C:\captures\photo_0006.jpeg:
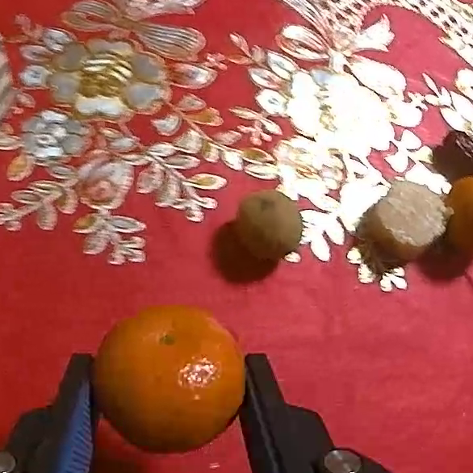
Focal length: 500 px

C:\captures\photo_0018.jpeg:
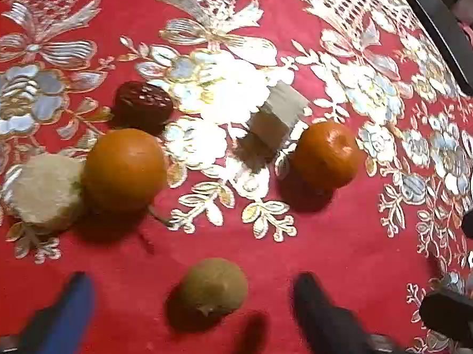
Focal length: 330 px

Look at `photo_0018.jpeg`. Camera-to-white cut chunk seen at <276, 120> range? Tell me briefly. Somewhere near 13.8 centimetres.
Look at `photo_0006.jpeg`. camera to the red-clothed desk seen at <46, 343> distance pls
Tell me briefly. Around 16.8 centimetres.
